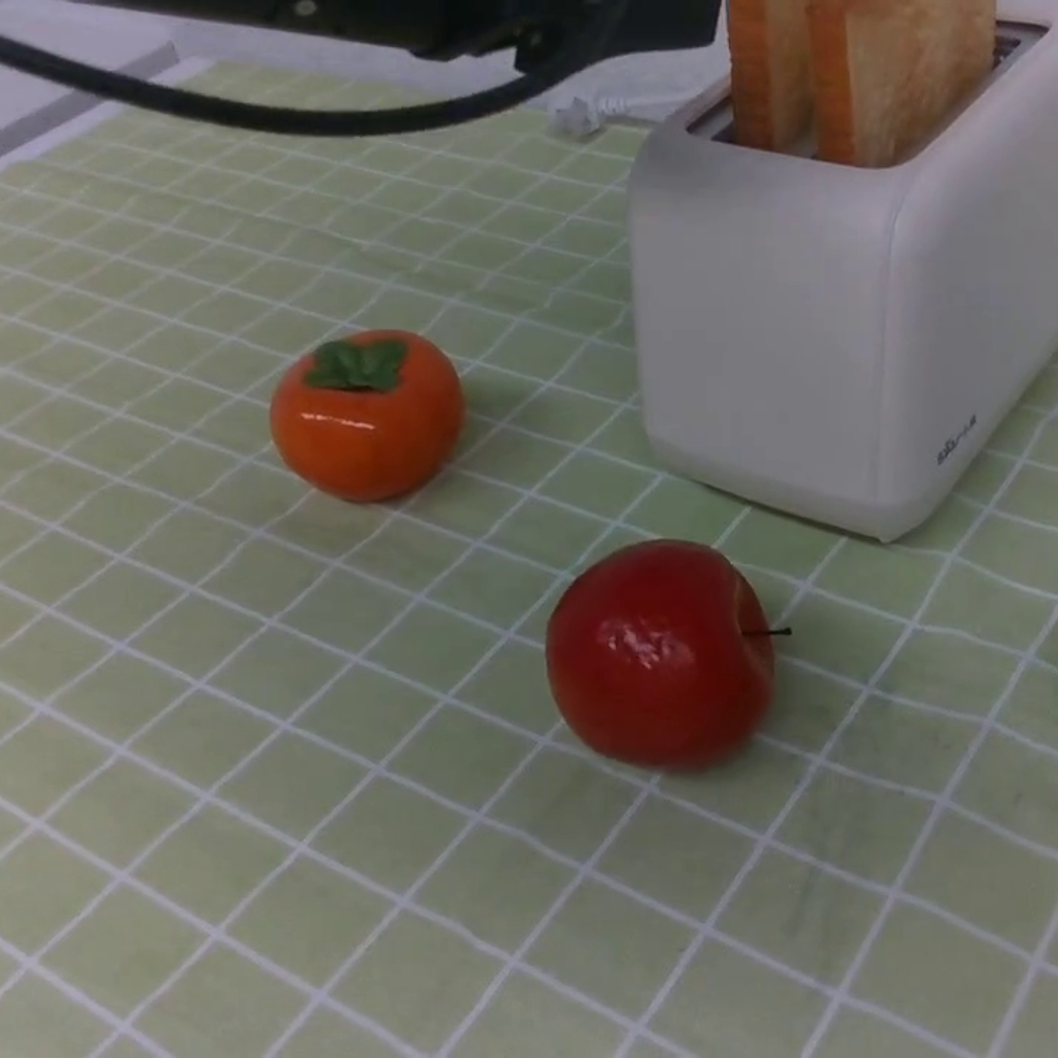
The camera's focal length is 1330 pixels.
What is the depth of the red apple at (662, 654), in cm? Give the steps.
Physical size ≈ 8.1 cm
Endpoints: (545, 648), (774, 660)
Size in the image = sqrt((774 - 545)^2 + (660 - 648)^2) = 229 px
Depth = focal length * physical size / size in the image = 1330 * 8.1 / 229 = 47.0 cm
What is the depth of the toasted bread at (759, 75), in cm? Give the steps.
Physical size ≈ 2.9 cm
Endpoints: (731, 77), (810, 72)
Size in the image = sqrt((810 - 731)^2 + (77 - 72)^2) = 79 px
Depth = focal length * physical size / size in the image = 1330 * 2.9 / 79 = 48.8 cm
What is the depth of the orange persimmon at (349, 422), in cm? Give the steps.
Physical size ≈ 8.7 cm
Endpoints: (274, 441), (462, 394)
Size in the image = sqrt((462 - 274)^2 + (441 - 394)^2) = 194 px
Depth = focal length * physical size / size in the image = 1330 * 8.7 / 194 = 59.6 cm
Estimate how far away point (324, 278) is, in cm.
81.4
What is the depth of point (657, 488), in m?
0.617
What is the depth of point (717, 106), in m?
0.524
